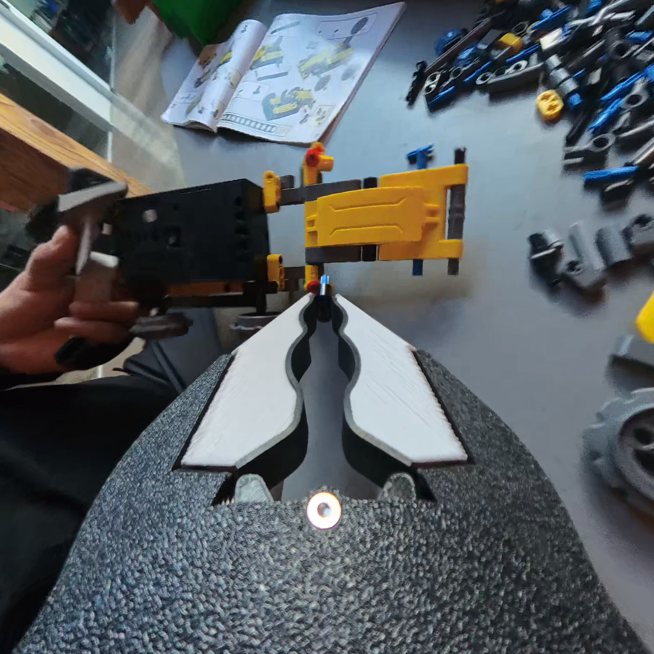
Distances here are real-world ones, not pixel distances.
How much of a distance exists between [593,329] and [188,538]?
0.149m

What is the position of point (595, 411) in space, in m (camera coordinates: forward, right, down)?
(0.108, 0.101, 0.031)

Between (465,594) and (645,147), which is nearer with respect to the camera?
(465,594)

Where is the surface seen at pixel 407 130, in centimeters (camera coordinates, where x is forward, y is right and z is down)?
(19.0, 5.3, -13.0)

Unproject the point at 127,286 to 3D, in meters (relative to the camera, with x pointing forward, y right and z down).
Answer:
(0.189, -0.131, -0.028)

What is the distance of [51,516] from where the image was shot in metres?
0.220

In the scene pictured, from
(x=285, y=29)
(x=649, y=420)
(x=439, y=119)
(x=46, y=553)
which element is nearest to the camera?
(x=649, y=420)

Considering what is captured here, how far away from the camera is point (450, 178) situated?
12.1 cm

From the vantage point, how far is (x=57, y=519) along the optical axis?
8.70 inches

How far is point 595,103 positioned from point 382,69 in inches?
5.92

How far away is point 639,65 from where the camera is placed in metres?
0.124

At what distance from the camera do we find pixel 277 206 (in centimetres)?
15.9

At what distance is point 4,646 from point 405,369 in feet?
1.062

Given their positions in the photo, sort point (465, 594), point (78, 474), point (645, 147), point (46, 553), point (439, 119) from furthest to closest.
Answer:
point (78, 474) > point (46, 553) > point (439, 119) > point (645, 147) > point (465, 594)

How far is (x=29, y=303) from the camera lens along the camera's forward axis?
8.87 inches

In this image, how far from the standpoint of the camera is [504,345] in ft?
0.422

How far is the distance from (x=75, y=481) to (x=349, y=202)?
302 millimetres

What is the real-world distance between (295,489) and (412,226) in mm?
151

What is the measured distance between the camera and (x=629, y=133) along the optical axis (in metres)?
0.120

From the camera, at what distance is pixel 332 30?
0.859 feet

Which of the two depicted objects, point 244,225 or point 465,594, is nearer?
point 465,594

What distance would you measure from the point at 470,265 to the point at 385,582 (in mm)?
140

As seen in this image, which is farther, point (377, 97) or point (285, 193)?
point (377, 97)
